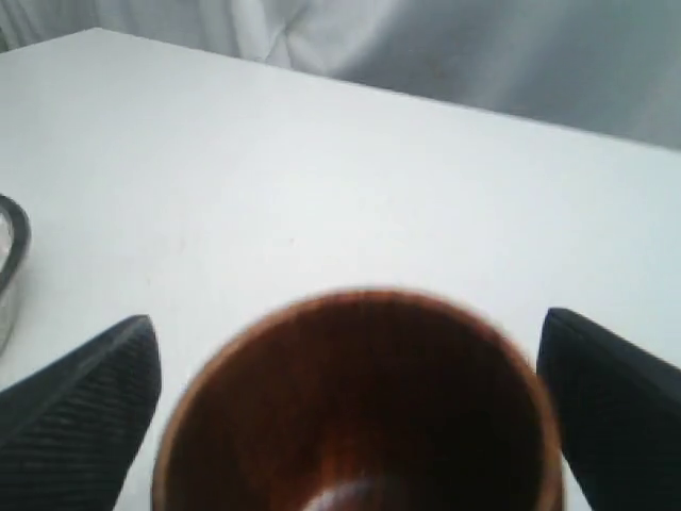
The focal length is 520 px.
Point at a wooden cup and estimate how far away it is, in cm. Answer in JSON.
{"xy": [360, 399], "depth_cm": 12.0}
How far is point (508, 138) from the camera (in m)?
0.33
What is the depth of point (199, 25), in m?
0.91
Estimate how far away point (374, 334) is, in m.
0.11
